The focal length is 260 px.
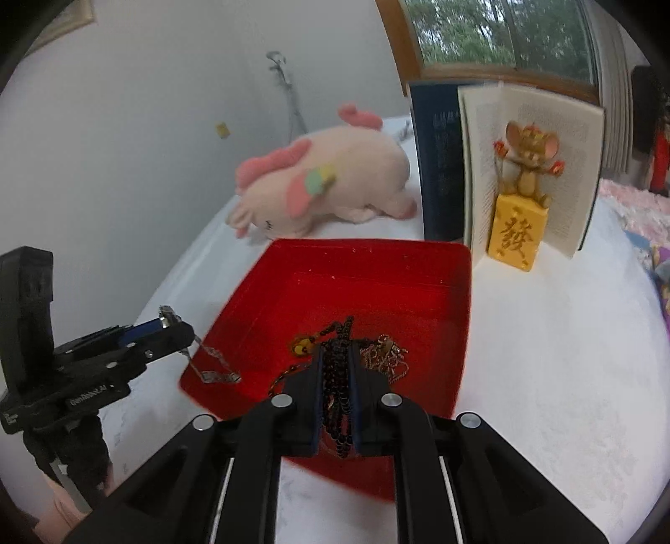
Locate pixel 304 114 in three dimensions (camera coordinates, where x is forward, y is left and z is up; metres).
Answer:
(1.488, 0.211, 1.187)

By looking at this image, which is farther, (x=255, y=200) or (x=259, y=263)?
(x=255, y=200)

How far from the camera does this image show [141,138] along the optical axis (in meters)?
0.80

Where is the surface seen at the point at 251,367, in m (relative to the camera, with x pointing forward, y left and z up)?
(0.291, 0.102, -0.100)

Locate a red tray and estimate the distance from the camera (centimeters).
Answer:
(377,268), 30.5 centimeters

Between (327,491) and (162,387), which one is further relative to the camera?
(162,387)

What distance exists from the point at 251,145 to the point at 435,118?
5.238ft

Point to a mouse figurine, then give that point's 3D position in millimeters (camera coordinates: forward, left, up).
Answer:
[523, 201], at (219, -211, 94)

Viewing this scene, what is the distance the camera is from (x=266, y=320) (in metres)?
0.33

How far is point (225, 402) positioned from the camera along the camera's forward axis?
0.26 metres

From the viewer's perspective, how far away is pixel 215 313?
38.1cm

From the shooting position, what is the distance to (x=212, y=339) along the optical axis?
0.858 feet

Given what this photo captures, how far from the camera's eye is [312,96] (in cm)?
138.2

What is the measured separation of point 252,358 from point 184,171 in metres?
1.23

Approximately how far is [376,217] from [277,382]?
0.980ft

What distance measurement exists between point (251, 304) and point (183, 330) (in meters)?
0.16

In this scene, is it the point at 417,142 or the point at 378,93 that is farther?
the point at 378,93

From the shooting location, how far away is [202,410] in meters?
0.27

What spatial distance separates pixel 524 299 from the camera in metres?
0.24

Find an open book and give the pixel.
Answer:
[577,143]
